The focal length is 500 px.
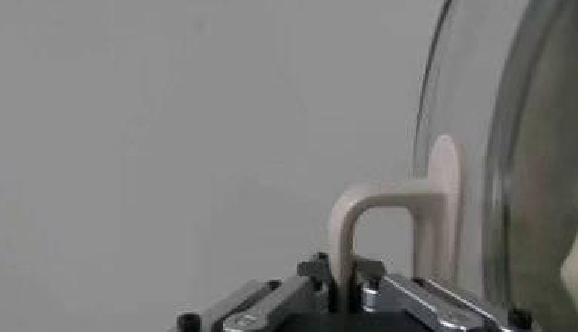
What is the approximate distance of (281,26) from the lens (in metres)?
0.486

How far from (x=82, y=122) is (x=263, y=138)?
0.183 m

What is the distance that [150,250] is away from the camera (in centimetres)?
51.4

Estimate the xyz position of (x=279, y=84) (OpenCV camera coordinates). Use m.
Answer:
(-0.009, -0.080, 0.491)

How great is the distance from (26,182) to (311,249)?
298 mm

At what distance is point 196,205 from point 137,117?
0.106 metres

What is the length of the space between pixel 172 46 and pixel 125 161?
0.124m

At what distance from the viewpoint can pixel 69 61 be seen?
0.504 metres

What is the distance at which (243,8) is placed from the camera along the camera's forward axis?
48.7cm

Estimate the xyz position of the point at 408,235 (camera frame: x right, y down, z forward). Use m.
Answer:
(0.119, 0.069, 0.495)

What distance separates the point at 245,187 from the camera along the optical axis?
502 millimetres

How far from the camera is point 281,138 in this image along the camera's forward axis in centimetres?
49.6

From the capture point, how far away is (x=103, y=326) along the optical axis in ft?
1.713

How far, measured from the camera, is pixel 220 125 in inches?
19.64

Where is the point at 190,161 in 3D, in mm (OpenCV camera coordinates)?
(-98, -5, 504)

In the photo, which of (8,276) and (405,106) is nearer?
(405,106)

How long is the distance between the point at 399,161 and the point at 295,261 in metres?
0.144

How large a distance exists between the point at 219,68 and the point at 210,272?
0.666 feet

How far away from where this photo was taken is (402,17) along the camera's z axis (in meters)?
0.479

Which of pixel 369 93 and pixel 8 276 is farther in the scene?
pixel 8 276
